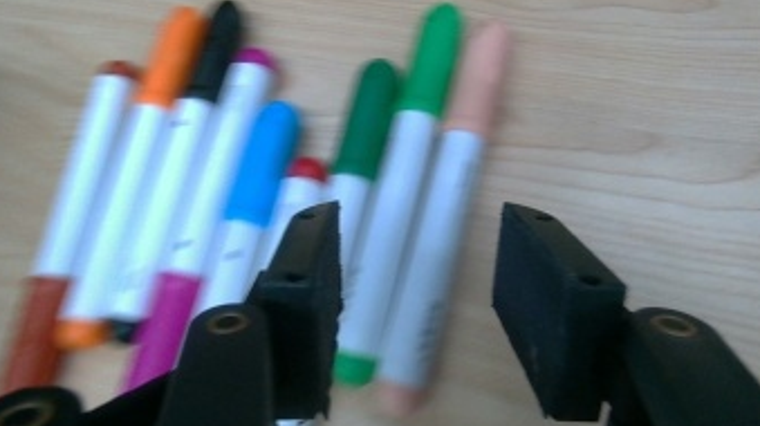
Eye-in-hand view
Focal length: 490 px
If a vertical line swept across the image from left to right, which would it hit last: the blue marker at [274, 135] or the peach-capped marker at [420, 303]? Answer: The peach-capped marker
Would it be a mistake to describe the peach-capped marker at [420, 303] as being to the right of the blue marker at [274, 135] in this photo? Answer: No
If someone viewed this photo upside down, would the blue marker at [274, 135] look higher than the peach-capped marker at [420, 303] to them? Answer: No
